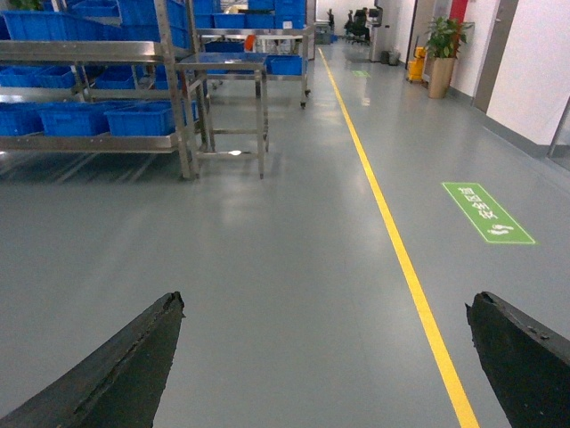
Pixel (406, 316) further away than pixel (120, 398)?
yep
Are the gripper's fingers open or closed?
Open
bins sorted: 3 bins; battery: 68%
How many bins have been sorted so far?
3 bins have been sorted so far.
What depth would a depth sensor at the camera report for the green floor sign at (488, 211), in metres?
I'd say 2.18 meters.
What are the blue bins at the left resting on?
Metal shelves
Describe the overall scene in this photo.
This is an indoor work area, like a warehouse or workshop, with a smooth grey floor. Metal shelving and a table stand on the left, and a long line on the floor runs toward the back. Dark gripper fingers show at the bottom corners, and there is a potted plant in the background on the right.
